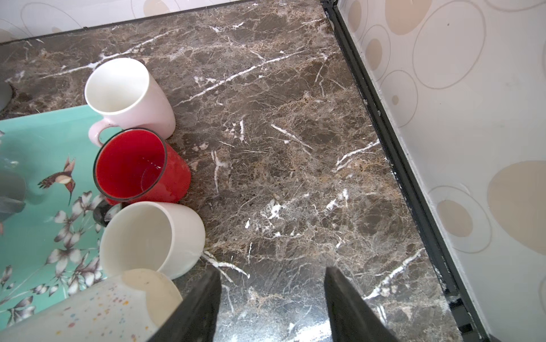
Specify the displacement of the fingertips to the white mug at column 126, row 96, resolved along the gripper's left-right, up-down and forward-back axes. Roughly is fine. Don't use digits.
left by two hundred nineteen millimetres, up by fifty-two millimetres and forward by two hundred thirty-three millimetres
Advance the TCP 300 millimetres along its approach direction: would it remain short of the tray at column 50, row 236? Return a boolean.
false
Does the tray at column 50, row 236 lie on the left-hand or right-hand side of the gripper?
left
